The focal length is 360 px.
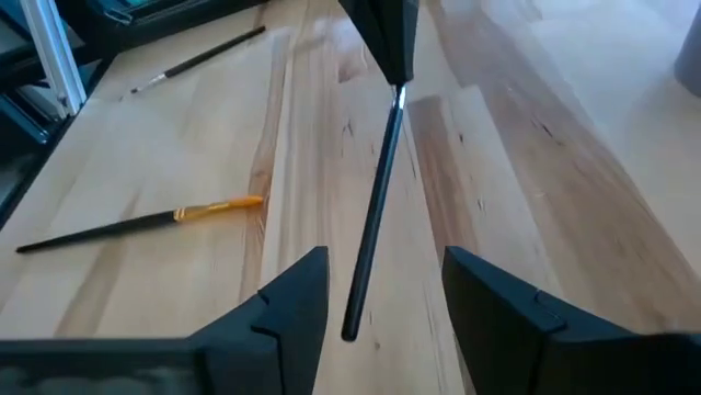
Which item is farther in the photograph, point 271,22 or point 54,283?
point 271,22

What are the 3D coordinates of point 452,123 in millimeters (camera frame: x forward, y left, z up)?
(201, -54, 42)

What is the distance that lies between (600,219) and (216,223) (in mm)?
194

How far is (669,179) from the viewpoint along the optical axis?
0.486 ft

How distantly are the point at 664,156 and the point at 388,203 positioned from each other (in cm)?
12.4

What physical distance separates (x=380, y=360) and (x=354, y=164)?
10.6cm

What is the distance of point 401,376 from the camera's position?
134 millimetres

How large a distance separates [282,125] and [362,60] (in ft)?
0.254

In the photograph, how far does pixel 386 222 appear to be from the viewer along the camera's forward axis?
176 millimetres

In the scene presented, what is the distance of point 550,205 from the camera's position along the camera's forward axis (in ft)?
0.514

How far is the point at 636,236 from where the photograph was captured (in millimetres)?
139

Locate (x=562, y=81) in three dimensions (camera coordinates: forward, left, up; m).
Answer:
(0.196, -0.114, 0.064)

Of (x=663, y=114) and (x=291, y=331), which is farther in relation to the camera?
(x=663, y=114)

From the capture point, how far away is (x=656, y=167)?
0.501 feet

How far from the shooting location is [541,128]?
18.2 centimetres

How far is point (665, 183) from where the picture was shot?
14.8cm

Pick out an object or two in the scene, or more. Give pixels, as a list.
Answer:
- thin dark-handled paintbrush (377, 188)

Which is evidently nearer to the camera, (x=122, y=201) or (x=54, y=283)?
(x=54, y=283)
